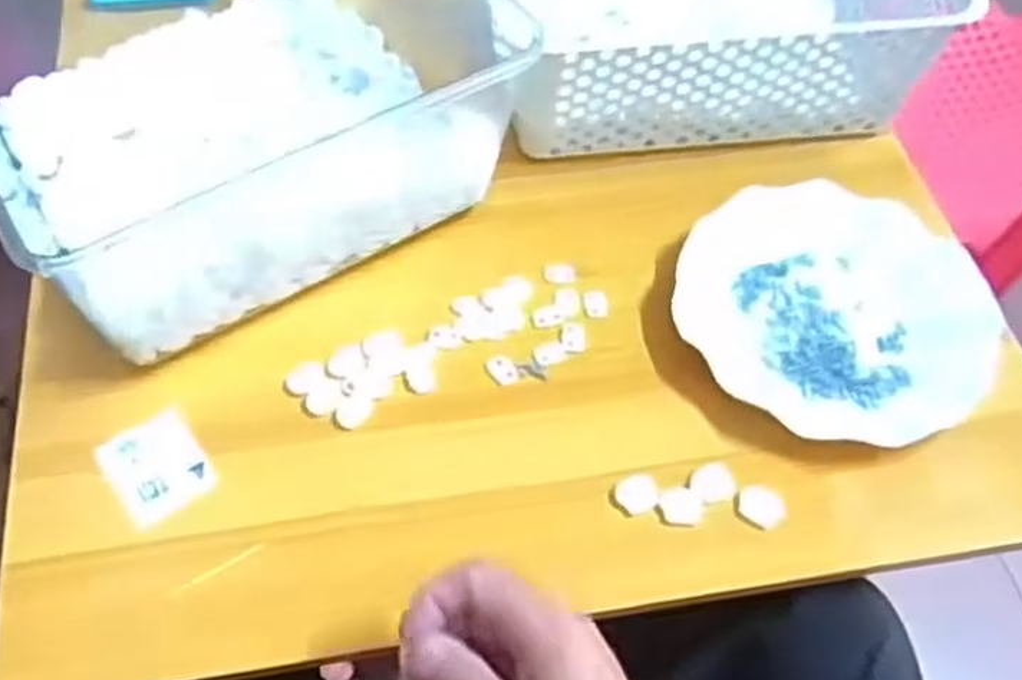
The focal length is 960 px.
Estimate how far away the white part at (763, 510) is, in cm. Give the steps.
Opposite edges: (734, 507), (786, 507)
Physical span: about 2.8 cm
Span in pixels = 786 - 734 = 52 px
Distance from the camera = focal length * physical span / span in pixels = 960 * 2.8 / 52 = 51.7 cm
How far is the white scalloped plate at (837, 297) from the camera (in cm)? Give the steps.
Opposite edges: (672, 318), (1004, 318)
Physical span: about 20.3 cm
Span in pixels = 1004 - 672 = 332 px
Distance from the camera = focal length * physical span / span in pixels = 960 * 20.3 / 332 = 58.7 cm
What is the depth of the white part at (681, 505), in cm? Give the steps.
Opposite edges: (657, 507), (705, 507)
Physical span: about 2.6 cm
Span in pixels = 705 - 657 = 48 px
Distance from the camera = focal length * physical span / span in pixels = 960 * 2.6 / 48 = 52.0 cm
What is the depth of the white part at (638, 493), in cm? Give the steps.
Opposite edges: (611, 495), (660, 495)
Physical span: about 2.7 cm
Span in pixels = 660 - 611 = 49 px
Distance from the camera = focal length * physical span / span in pixels = 960 * 2.7 / 49 = 52.9 cm
